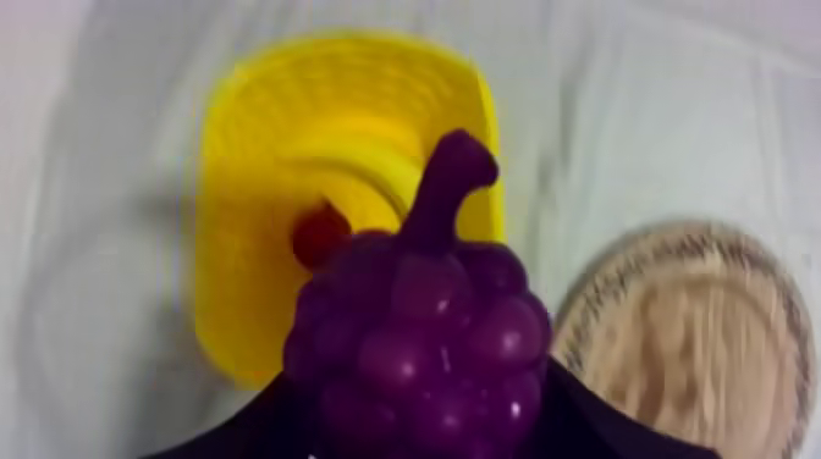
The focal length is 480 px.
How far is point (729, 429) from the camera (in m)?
0.344
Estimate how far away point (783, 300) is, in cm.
35.6
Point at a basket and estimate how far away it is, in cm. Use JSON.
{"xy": [244, 232], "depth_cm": 33.3}
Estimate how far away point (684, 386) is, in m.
0.359
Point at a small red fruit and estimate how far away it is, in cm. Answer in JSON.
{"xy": [320, 232], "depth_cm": 35.8}
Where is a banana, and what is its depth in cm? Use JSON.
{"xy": [381, 167], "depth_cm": 38.3}
